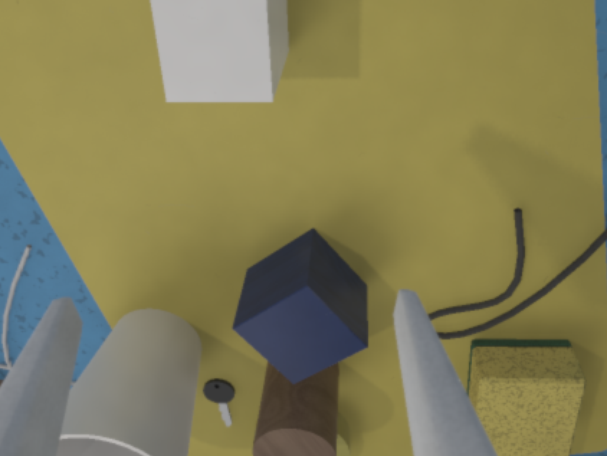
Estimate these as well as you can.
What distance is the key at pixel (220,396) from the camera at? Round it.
45cm

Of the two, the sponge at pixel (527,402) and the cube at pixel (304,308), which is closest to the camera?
the cube

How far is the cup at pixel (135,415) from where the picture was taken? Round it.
33cm

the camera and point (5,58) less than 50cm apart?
yes

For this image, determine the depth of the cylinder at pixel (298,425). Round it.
36cm

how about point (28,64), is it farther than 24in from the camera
no

